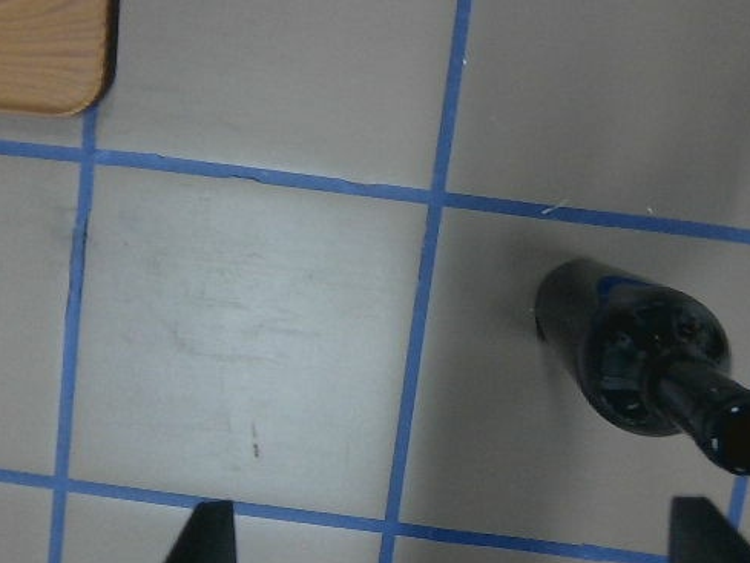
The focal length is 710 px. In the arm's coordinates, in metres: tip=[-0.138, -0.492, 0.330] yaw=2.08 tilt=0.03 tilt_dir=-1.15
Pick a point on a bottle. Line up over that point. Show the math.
Bottle: pixel (644, 350)
Going straight down, the gripper lands at: (426, 294)
Error right in the picture ≈ 0.096 m
Error up in the picture ≈ 0.000 m
Picture right, in the arm's axes = (cos(yaw), sin(yaw)) = (cos(2.08), sin(2.08)) = (-0.487, 0.873)
Picture up, in the arm's axes = (-sin(yaw), cos(yaw)) = (-0.873, -0.487)
Move = error right × picture right + error up × picture up = 0.096 × (-0.487, 0.873) + 0.000 × (-0.873, -0.487) = (-0.047, 0.084) m
Target = tip + move = (-0.138, -0.492) + (-0.047, 0.084) = (-0.185, -0.408) m
Distance to move = √((-0.047)² + 0.084²) = 0.096 m
Lined up to begin with (within 0.02 m)? 0.096 ≥ 0.02, so no
